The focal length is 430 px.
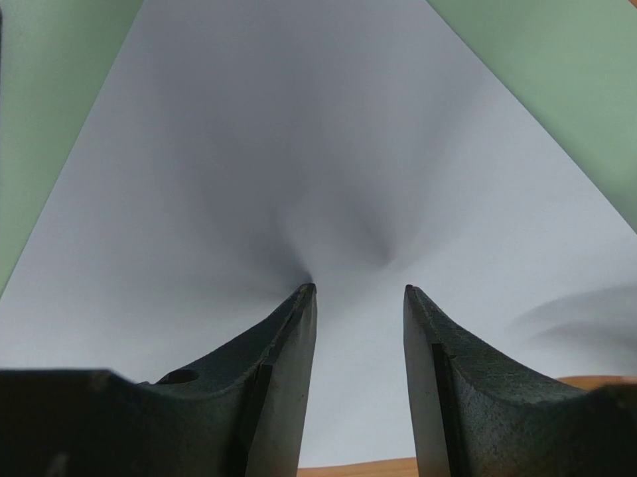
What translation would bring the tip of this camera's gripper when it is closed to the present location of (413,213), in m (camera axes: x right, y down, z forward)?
(0.019, -0.029, -0.001)

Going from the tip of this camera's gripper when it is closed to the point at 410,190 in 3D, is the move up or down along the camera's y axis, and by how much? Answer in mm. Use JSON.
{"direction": "up", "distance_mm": 36}

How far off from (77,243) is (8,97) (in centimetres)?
3.8

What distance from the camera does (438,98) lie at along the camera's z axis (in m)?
0.12

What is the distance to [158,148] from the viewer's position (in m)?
0.10

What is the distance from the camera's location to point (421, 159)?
13.3 centimetres

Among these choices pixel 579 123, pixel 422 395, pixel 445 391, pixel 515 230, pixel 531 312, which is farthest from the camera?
pixel 531 312

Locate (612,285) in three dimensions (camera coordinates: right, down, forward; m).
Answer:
(0.173, 0.028, 0.236)

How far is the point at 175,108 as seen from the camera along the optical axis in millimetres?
100

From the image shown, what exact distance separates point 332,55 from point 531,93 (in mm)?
70

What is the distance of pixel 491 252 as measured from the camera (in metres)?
0.18

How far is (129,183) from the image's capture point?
108 mm

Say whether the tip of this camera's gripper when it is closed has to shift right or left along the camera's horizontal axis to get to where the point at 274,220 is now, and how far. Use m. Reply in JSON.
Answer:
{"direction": "left", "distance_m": 0.027}

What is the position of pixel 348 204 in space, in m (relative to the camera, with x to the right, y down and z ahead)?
(0.010, -0.011, 0.135)

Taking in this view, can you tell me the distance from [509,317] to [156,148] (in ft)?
0.64

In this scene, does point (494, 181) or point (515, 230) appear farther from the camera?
point (515, 230)

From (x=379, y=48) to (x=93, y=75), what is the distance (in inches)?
2.48

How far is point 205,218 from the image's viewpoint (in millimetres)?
121

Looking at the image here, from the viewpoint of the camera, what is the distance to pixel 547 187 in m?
0.16

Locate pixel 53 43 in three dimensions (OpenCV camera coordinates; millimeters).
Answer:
(-49, -36, 85)

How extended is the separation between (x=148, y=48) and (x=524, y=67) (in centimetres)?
10.3

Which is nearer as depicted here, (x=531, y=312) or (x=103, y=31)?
(x=103, y=31)

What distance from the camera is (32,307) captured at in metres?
0.12

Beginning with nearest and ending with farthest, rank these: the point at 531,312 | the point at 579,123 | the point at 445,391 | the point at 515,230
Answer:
the point at 445,391, the point at 579,123, the point at 515,230, the point at 531,312

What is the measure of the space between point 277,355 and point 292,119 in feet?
0.19

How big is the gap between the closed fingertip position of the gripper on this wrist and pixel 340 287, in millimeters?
12

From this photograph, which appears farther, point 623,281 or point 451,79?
point 623,281
